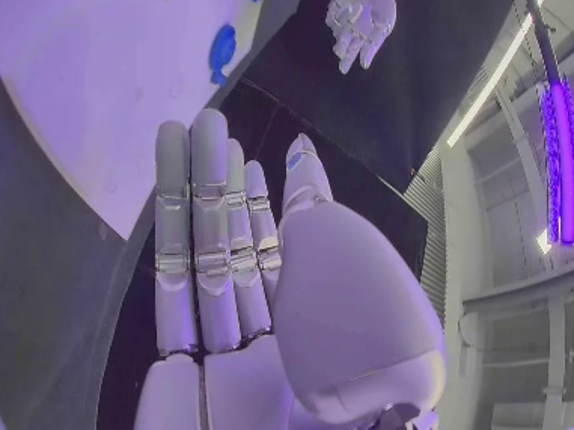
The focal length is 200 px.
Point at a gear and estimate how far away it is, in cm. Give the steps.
Position in the image: (223, 49)
Opposite edges: (212, 83), (230, 24)
Apparent span = √((230 - 212)² + (83 - 24)²) = 62 px
True span ≈ 7.8 cm
Depth = focal length × true span / apparent span = 200 × 7.8 / 62 = 25.2 cm
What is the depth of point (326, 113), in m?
1.090
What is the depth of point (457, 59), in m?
0.768
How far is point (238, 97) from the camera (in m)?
0.992
